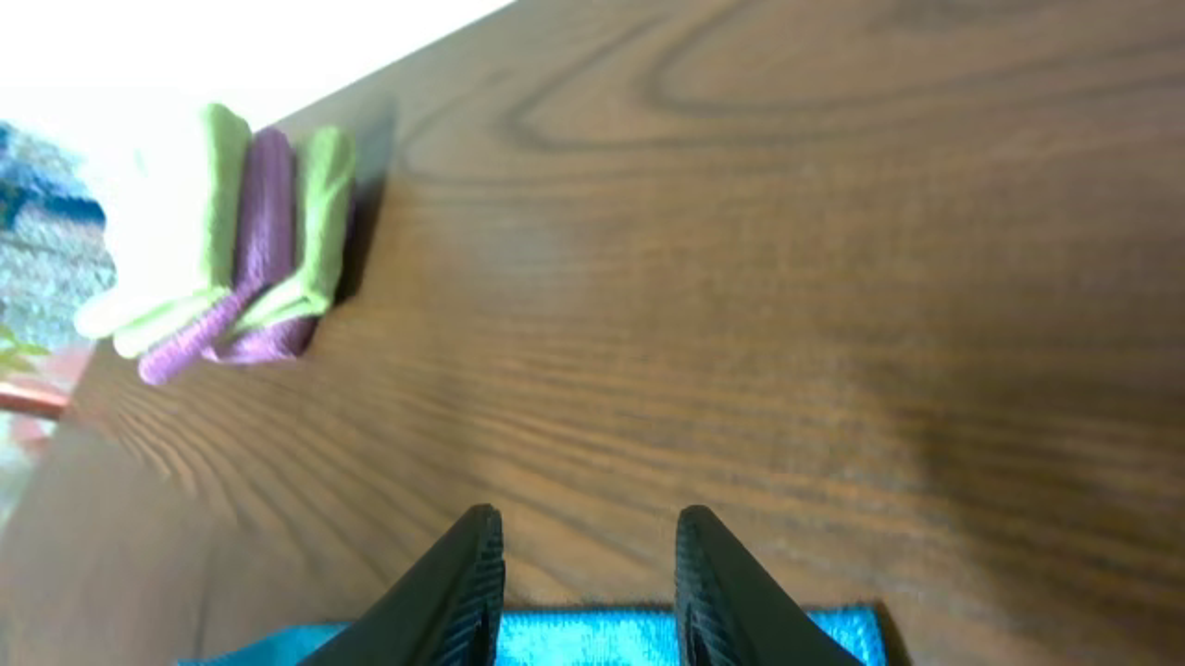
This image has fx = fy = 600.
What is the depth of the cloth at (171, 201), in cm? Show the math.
Real span ≈ 15.2 cm
Edges: (143, 352), (188, 115)
Span in pixels = √((188 − 143)² + (352 − 115)²) = 241 px
Distance from the camera = focal length × real span ÷ span in pixels = 600 × 15.2 ÷ 241 = 37.8 cm
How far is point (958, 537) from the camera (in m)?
0.134
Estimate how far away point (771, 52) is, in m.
0.225
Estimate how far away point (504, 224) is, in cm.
29.3
